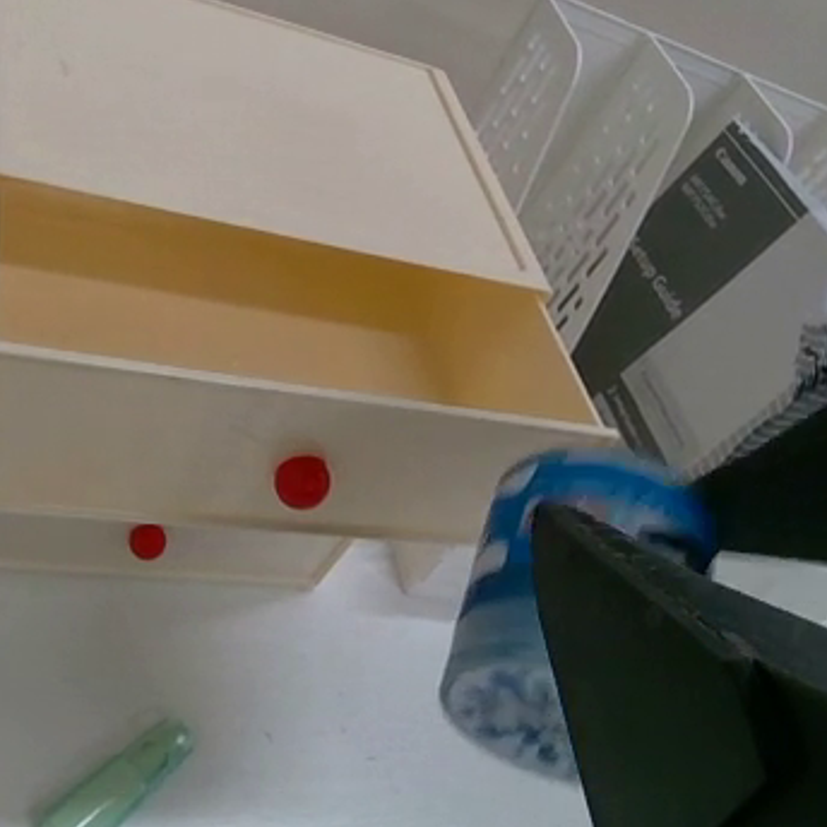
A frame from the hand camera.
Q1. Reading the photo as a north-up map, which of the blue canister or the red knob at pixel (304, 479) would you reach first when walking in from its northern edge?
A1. the red knob

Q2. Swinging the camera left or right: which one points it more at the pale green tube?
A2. left

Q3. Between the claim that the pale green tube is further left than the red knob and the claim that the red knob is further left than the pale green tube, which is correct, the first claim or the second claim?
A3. the first claim

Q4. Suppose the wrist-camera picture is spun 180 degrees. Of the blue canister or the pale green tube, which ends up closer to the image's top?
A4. the pale green tube

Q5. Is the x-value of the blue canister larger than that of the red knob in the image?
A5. yes

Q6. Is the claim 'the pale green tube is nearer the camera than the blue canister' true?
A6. no

